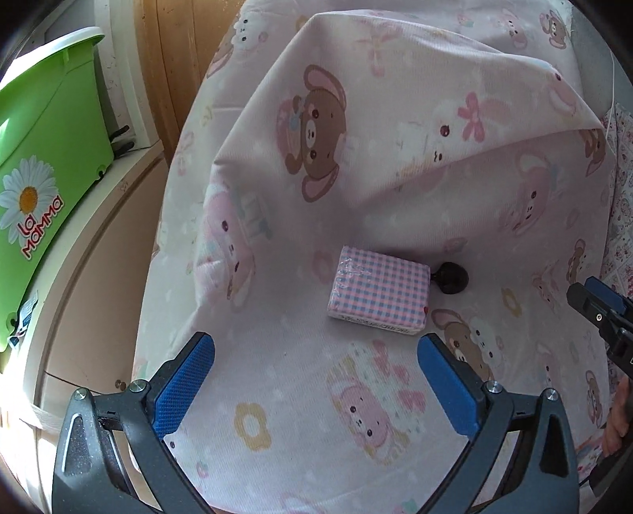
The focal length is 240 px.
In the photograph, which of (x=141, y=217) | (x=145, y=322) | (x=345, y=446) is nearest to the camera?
(x=345, y=446)

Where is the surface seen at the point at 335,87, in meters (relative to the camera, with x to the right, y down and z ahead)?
(0.014, -0.121, 0.136)

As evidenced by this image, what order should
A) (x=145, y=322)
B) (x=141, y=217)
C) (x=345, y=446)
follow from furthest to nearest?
1. (x=141, y=217)
2. (x=145, y=322)
3. (x=345, y=446)

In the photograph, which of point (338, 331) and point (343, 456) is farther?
point (338, 331)

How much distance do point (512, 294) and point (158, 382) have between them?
30.3 centimetres

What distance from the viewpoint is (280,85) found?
0.411 feet

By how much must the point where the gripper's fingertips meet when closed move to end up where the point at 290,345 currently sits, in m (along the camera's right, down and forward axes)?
(-0.017, 0.026, 0.041)

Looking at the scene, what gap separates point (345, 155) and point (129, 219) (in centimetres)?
36.5

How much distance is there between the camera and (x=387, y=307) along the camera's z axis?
16.0 cm

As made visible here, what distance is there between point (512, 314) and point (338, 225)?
20.3 cm

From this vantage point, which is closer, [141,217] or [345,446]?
[345,446]

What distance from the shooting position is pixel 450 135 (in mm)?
116

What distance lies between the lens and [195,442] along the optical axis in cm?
12.2

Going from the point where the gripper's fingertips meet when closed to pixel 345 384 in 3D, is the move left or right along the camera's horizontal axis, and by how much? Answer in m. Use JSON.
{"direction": "right", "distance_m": 0.022}

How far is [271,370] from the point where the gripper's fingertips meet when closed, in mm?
59

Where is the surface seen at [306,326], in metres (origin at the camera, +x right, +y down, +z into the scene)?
(-0.007, 0.048, 0.181)

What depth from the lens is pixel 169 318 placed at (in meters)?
0.177

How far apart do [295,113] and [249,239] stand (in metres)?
0.095

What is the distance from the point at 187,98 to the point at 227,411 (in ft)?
1.995

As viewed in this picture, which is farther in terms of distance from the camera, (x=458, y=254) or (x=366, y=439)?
(x=458, y=254)

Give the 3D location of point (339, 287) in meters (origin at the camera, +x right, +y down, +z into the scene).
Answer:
(0.017, 0.016, 0.168)

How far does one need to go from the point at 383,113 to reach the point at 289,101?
6.2 cm

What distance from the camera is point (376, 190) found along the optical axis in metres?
0.171

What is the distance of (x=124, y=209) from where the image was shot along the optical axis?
30.0 cm

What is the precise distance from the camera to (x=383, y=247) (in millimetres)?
193

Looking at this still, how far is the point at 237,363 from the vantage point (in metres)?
0.159

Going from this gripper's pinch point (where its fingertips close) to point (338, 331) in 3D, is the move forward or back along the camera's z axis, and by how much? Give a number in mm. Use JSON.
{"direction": "forward", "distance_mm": 49}
